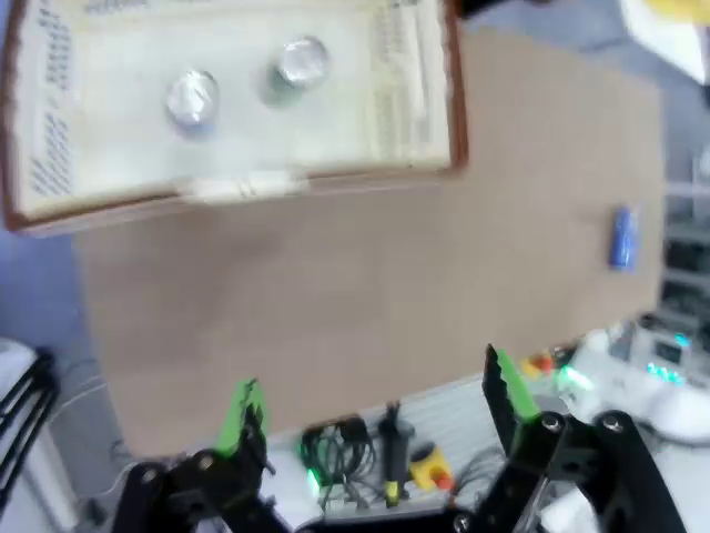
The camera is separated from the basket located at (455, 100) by 335 mm.
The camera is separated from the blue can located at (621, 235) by 714 mm.
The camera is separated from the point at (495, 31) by 550 mm.
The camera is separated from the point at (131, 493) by 84 mm.
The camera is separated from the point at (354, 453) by 735 mm.
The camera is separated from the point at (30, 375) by 1039 mm.
